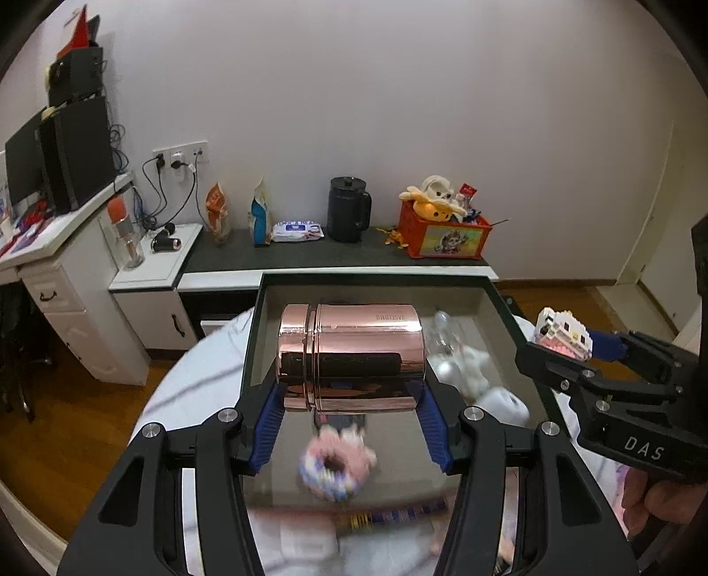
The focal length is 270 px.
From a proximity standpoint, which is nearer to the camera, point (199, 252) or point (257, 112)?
point (257, 112)

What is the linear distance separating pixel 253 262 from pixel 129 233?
0.48 meters

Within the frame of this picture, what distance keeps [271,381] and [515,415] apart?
0.678ft

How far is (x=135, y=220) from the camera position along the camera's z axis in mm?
866

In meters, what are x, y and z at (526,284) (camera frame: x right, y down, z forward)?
(1.226, -0.046, 1.580)

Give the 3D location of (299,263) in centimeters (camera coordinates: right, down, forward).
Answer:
(-16.1, -9.3, 91.3)

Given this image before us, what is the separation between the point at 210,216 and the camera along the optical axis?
0.89 metres

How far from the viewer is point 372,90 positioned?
776 millimetres

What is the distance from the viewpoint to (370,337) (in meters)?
0.10

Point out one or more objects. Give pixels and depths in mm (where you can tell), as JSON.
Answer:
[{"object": "cat", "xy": [564, 337], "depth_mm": 122}, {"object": "low dark shelf", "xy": [336, 257], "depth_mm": 957}, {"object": "white desk", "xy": [67, 275]}, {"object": "dark-rimmed pink box", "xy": [257, 337], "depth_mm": 246}, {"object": "pink brick toy", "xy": [336, 461], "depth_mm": 179}, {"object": "black kettle", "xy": [348, 215], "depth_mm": 952}]

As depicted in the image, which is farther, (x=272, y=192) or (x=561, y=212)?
(x=561, y=212)

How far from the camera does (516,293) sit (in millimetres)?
1544

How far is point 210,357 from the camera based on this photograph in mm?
266

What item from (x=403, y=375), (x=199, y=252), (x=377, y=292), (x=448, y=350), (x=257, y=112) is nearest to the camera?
(x=403, y=375)

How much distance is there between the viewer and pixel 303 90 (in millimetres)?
748

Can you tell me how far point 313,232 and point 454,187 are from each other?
0.64 m

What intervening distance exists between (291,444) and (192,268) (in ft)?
2.75

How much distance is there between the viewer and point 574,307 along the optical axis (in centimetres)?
151.6
